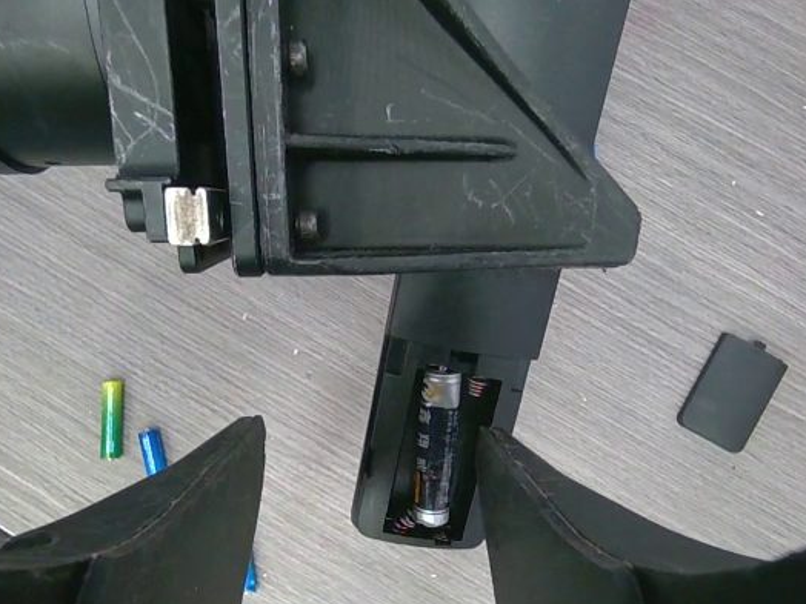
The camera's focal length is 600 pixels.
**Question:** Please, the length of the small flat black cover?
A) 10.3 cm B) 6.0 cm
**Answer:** B)

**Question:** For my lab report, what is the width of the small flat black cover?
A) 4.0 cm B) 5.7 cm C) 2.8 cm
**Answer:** A)

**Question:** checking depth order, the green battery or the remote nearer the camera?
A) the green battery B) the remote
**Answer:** B)

